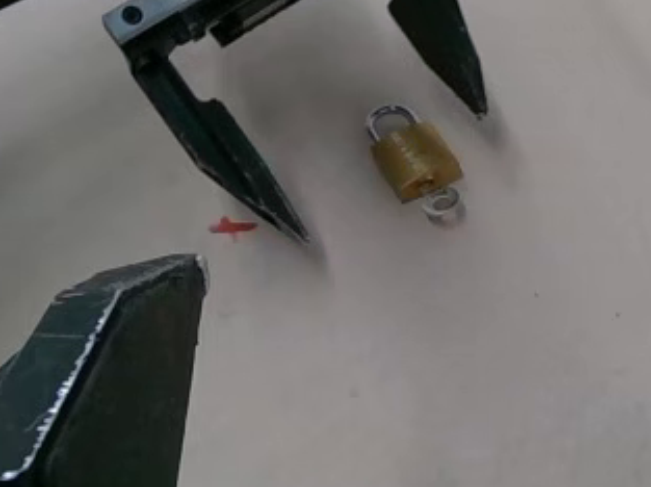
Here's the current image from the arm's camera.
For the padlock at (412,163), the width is 2.3 centimetres.
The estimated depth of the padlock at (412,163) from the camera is 26.9 centimetres.
